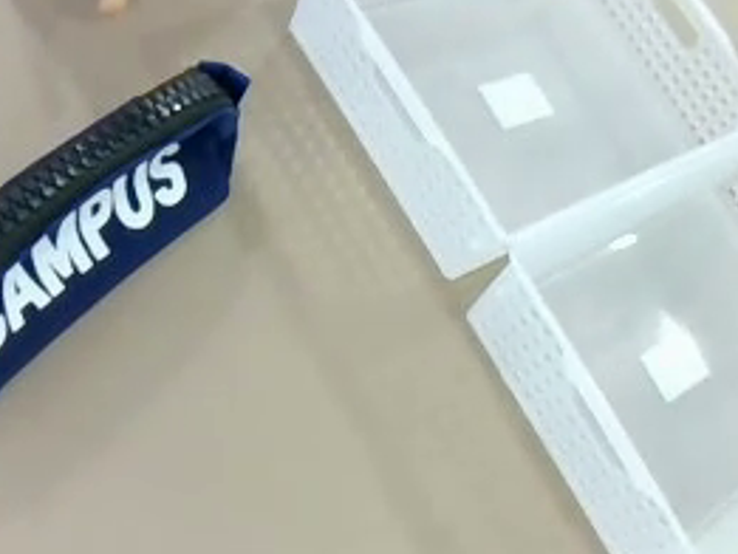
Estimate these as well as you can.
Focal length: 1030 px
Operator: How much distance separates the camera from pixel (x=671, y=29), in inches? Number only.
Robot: 28.7
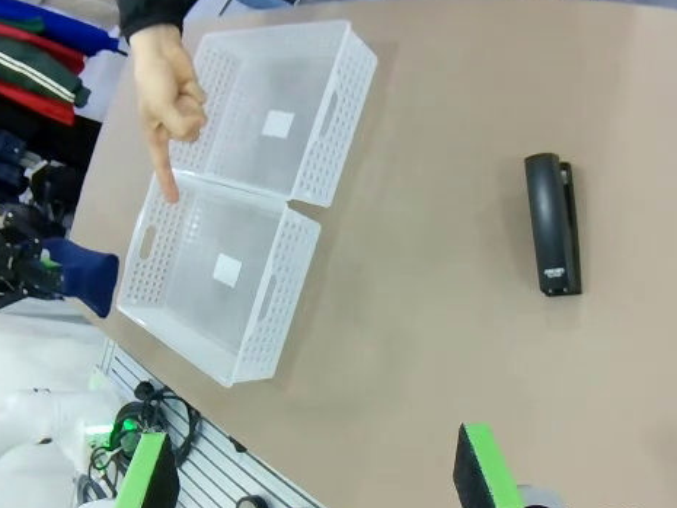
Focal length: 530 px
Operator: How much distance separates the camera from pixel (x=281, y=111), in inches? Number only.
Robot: 27.4
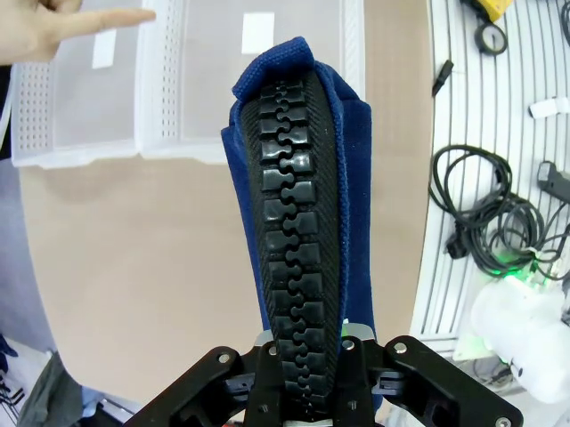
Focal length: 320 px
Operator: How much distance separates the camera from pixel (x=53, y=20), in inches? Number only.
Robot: 7.0
